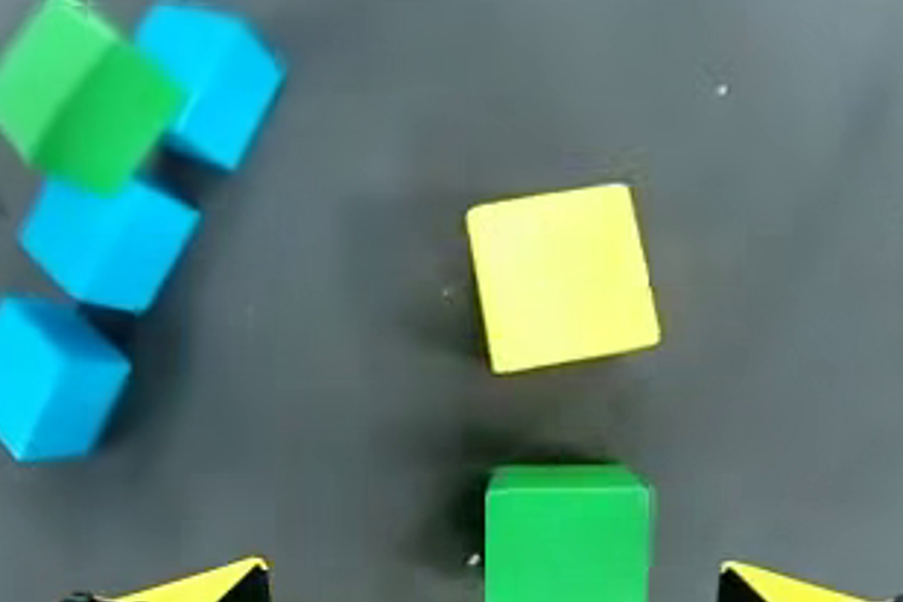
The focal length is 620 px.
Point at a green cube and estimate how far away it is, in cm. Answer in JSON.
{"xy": [565, 553], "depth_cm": 10.5}
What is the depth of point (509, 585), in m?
0.105
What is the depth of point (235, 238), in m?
0.144
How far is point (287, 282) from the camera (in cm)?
14.3
